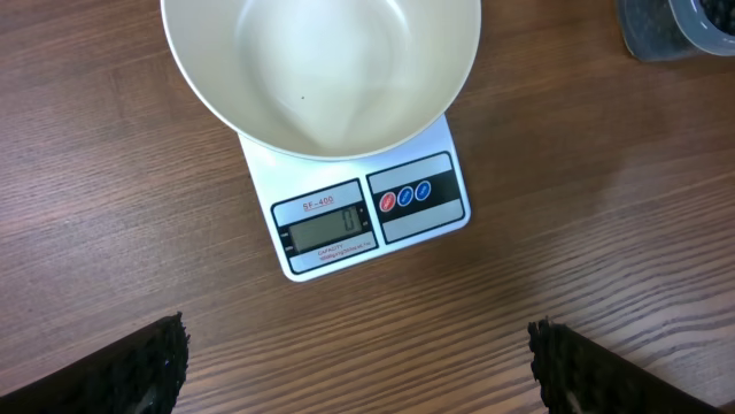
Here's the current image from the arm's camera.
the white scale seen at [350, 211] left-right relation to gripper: left
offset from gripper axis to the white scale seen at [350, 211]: left by 1.3 cm, down by 5.2 cm
